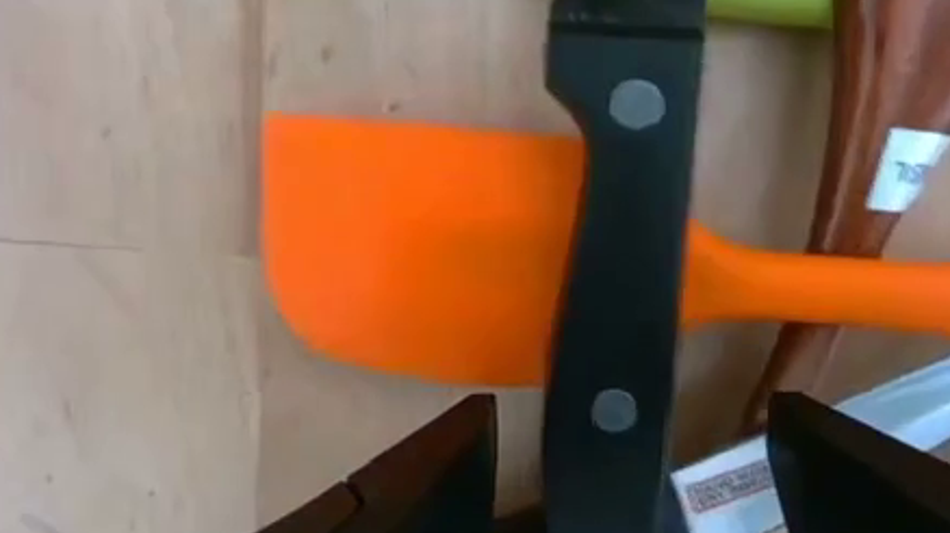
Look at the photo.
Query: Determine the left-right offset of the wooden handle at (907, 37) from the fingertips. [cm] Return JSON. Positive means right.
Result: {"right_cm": 3.8}
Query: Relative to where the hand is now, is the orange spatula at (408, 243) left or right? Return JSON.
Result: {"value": "left"}
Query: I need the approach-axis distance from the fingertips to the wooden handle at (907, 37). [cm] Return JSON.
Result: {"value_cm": 0.9}
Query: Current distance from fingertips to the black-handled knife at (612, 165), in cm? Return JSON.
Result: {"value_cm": 4.2}
